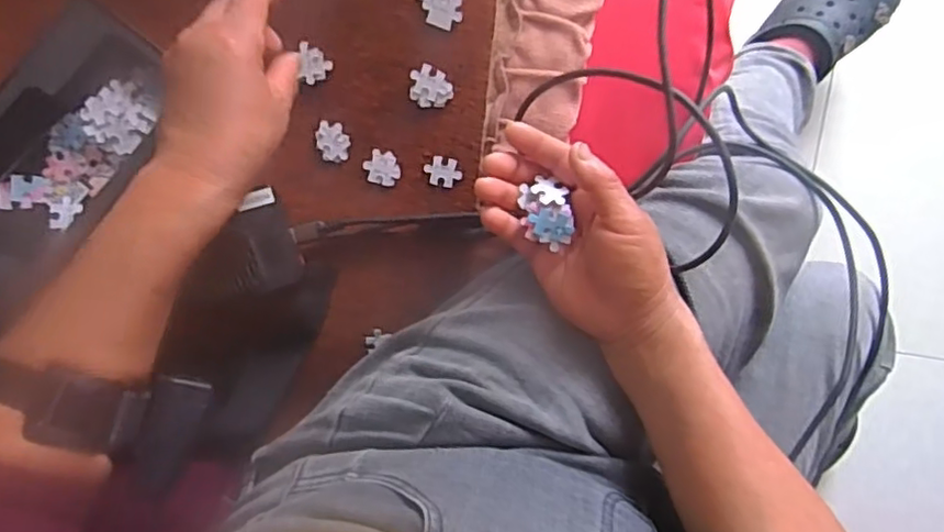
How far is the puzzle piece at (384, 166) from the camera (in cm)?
50.3
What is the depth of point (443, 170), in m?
0.498
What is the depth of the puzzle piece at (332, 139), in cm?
50.1
